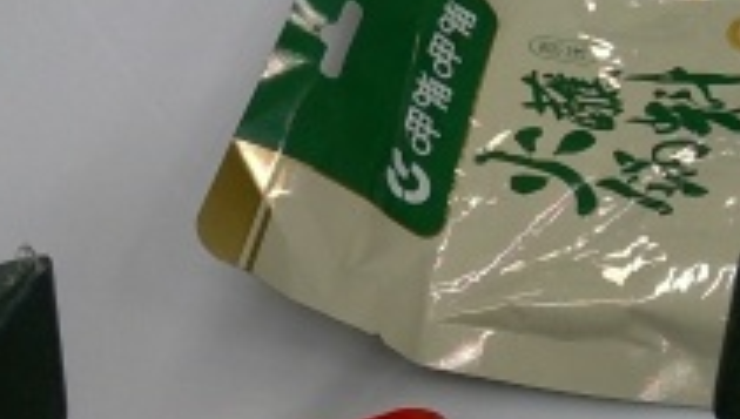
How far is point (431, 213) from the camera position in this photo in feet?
0.55

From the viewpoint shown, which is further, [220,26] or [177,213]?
[220,26]

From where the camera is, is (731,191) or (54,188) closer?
(731,191)

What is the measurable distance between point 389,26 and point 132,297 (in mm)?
86

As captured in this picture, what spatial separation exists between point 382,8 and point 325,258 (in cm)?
6.9

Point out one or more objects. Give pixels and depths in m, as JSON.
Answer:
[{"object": "green pouch", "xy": [618, 156], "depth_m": 0.175}]

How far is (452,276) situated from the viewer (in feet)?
0.53

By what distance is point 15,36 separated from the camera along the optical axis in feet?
0.69

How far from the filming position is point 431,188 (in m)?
0.17

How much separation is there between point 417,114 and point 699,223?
6.3cm

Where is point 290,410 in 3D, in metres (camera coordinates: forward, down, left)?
(0.151, 0.040, 0.016)

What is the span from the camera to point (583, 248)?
0.525 feet

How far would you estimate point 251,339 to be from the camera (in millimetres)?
160

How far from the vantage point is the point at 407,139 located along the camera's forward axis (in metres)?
0.17

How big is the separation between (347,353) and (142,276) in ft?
0.16

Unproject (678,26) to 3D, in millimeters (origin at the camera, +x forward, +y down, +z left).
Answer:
(199, -45, -76)

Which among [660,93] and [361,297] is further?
[660,93]

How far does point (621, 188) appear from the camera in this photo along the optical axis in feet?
0.55
